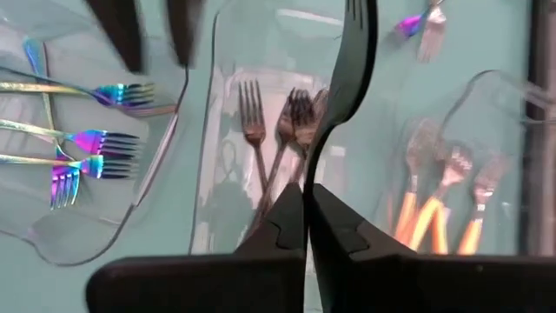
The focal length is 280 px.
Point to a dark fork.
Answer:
(342,96)

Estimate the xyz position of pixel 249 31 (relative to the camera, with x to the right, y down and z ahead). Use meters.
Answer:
(-0.031, -0.148, 0.337)

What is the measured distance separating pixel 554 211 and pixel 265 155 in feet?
1.248

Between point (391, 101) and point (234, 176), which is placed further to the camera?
point (391, 101)

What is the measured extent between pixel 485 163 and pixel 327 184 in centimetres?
21.9

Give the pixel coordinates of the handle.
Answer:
(310, 167)

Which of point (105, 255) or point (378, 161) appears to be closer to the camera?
point (105, 255)

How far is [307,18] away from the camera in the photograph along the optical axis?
35.3cm

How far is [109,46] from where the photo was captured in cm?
30.8

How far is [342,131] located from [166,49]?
224 millimetres

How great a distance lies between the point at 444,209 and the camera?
13.70 inches

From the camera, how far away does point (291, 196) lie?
0.095 meters

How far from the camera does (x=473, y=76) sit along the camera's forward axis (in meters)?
0.384

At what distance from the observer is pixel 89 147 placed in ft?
0.933

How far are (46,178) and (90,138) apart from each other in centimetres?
5.6

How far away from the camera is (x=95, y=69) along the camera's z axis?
0.300 m

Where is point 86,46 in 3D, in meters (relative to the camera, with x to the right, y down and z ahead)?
(-0.203, -0.118, 0.302)

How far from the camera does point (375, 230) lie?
71 millimetres

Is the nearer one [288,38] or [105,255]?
[105,255]
